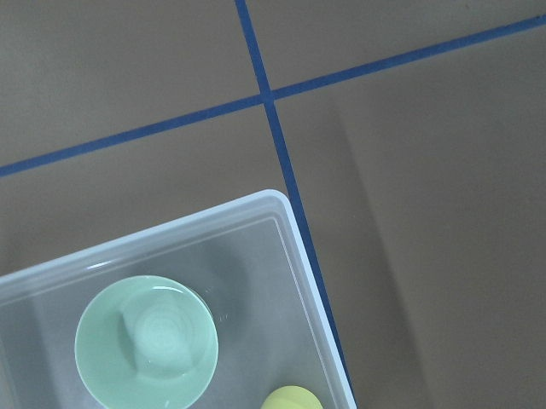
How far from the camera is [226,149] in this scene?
0.375 metres

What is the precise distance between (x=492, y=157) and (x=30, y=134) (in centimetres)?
43.8

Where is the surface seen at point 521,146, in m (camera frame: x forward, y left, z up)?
(0.364, -0.228, 0.056)

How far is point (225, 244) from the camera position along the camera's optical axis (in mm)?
370

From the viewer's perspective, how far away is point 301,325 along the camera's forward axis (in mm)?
365

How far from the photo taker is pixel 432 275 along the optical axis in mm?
362

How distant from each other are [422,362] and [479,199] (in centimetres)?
15.7

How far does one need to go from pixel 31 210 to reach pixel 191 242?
0.158 meters

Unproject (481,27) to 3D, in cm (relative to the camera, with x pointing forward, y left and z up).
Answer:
(37.0, -19.5, 16.8)

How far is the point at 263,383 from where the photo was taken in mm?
364

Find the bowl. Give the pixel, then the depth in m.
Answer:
[146, 342], 0.368 m

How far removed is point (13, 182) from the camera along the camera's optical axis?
15.06 inches

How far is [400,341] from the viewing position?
1.183 feet

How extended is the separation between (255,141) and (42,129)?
20.7cm

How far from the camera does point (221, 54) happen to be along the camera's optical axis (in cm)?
38.0
